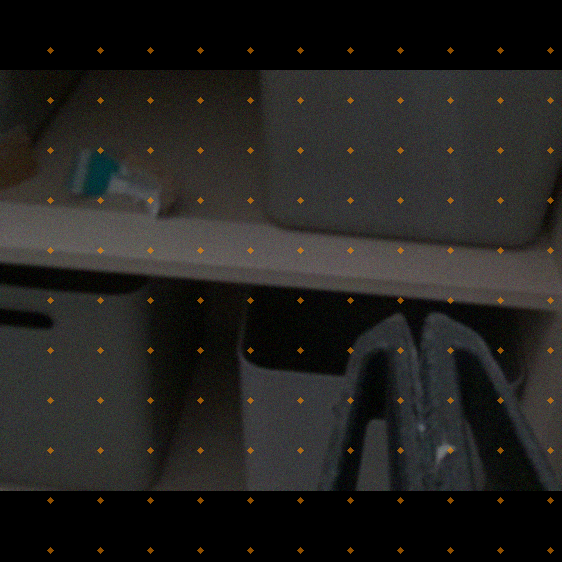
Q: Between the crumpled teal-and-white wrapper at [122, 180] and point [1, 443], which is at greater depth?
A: Point [1, 443].
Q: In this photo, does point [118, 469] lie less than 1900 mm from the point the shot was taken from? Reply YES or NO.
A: YES.
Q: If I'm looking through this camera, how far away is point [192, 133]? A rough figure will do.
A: Around 875 mm.
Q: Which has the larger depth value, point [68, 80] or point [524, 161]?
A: Point [68, 80].
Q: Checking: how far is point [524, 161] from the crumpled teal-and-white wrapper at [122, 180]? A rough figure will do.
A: Around 351 mm.
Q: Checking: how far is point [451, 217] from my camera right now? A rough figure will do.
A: Around 712 mm.
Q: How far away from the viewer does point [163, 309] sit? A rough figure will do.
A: Around 929 mm.
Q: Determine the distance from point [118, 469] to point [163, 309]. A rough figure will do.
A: Around 210 mm.
